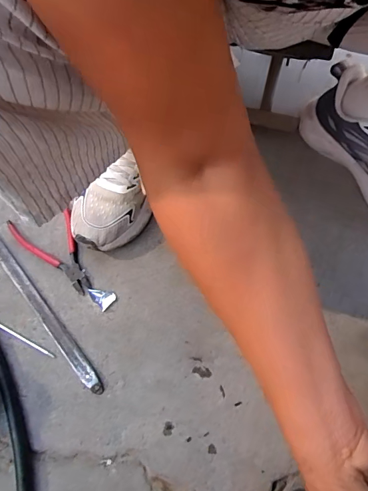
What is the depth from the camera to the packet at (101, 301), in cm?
49.2
